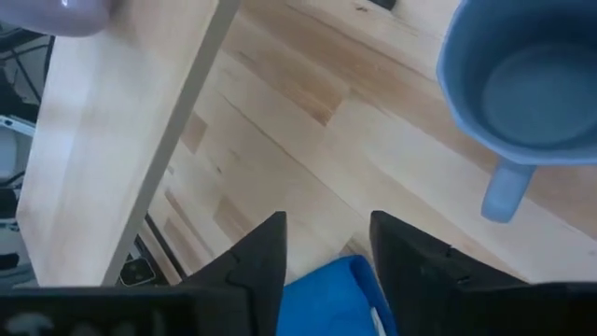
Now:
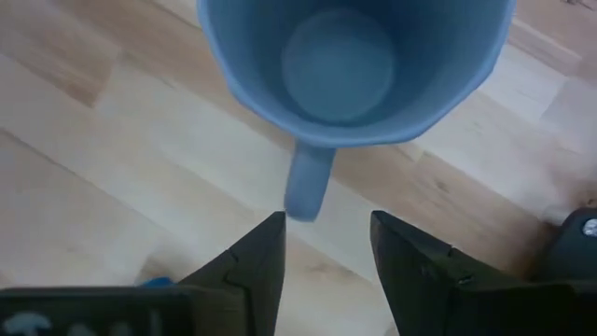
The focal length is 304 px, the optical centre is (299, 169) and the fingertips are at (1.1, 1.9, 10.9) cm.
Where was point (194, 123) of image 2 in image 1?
[399, 141]
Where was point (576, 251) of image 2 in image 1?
out of view
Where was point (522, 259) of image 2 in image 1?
out of view
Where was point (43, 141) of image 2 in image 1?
[291, 146]
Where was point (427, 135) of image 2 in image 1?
out of view
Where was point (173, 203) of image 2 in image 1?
[373, 199]
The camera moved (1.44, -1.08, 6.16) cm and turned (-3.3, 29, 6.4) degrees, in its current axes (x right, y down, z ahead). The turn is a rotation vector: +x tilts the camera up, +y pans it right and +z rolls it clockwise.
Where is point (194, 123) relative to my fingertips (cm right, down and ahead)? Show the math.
In image 1: (399, 141)
Lens distortion: small
Without the rotation = (399, 141) rotated by (3.3, -29, -6.4) degrees = (237, 122)
Disparity in x = 237 - 194 = 43 px
Pixels from centre = 237 - 299 = -62 px
Depth = (focal length * move right - pixels from centre * move ahead) / disparity = (304 * 1.44 - (-62) * 6.16) / 43 = (437.76 - (-381.92)) / 43 = 819.68 / 43 = 19.1 cm
Right of the camera = (x - centre x) * depth / focal length = (194 - 299) * 19.1 / 304 = -6.6 cm
Down from the camera = (y - centre y) * depth / focal length = (123 - 169) * 19.1 / 304 = -2.9 cm
Offset = (right, down, depth) - fingertips = (-6.6, -2.9, 19.1) - (1.1, 1.9, 10.9) = (-7.7, -4.8, 8.2) cm
Is that point where the fingertips would close? no
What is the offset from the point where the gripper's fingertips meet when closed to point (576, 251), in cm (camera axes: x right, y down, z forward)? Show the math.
In image 1: out of view, so can't triangulate
Depth by eye ≈ 15.6 cm
Right of the camera ≈ 14.5 cm
Down from the camera ≈ 4.3 cm
Offset = (right, down, depth) - fingertips = (14.5, 4.3, 15.6) - (1.1, 1.9, 10.9) = (13.4, 2.4, 4.7) cm
Is that point where the fingertips would close? no
